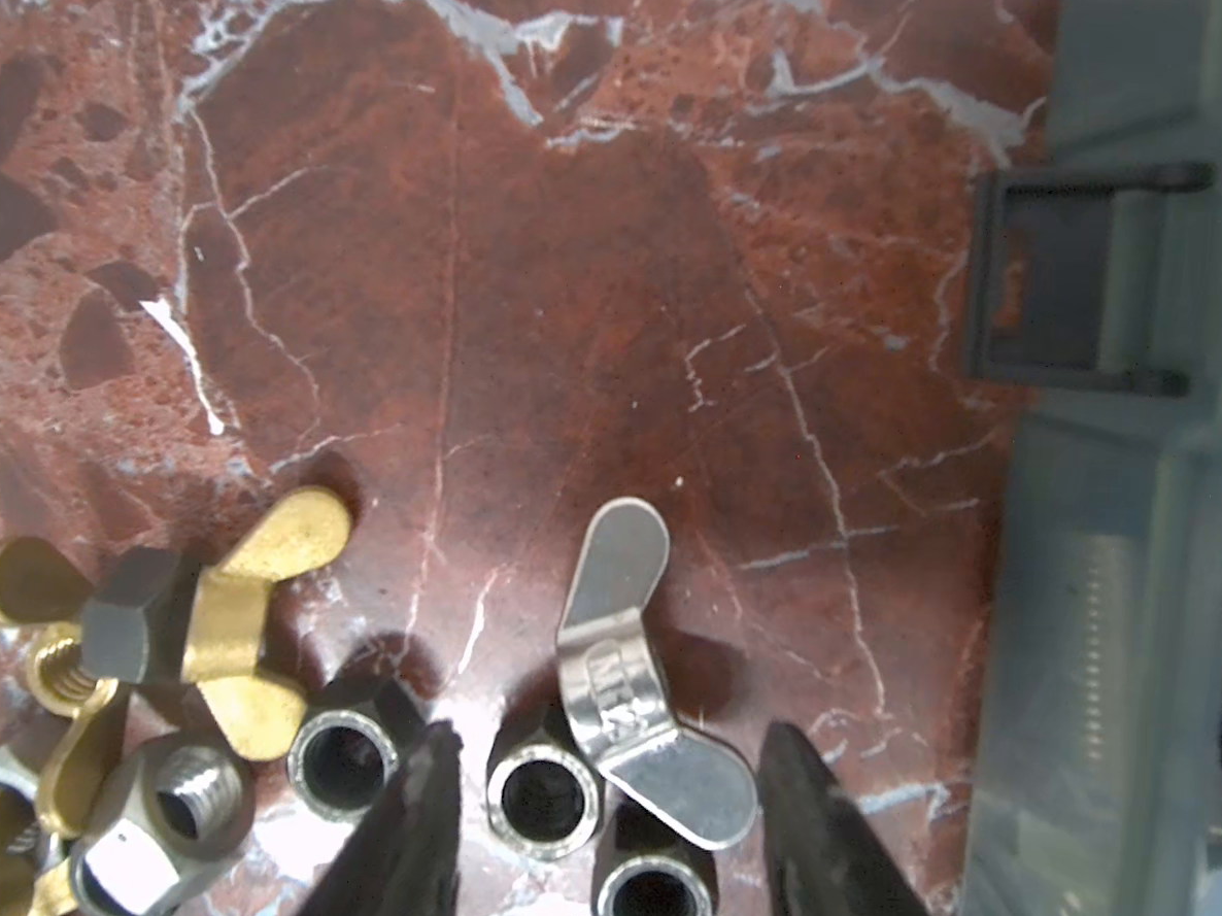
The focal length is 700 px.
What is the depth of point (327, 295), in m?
0.129
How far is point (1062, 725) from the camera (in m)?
0.101
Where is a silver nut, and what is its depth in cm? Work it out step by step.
Position in the image: (157, 848)
Opposite edges: (107, 780), (210, 883)
Size in the image = √((210 - 107)² + (883 - 780)²) = 146 px
Real size ≈ 2.4 cm
Depth = focal length × real size / size in the image = 700 × 2.4 / 146 = 11.5 cm
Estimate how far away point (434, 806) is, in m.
0.081
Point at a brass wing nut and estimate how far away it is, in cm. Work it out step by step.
Position in the image: (301, 535)
Opposite edges: (227, 741), (289, 495)
Size in the image = √((289 - 227)² + (741 - 495)²) = 254 px
Real size ≈ 4.4 cm
Depth = focal length × real size / size in the image = 700 × 4.4 / 254 = 12.1 cm
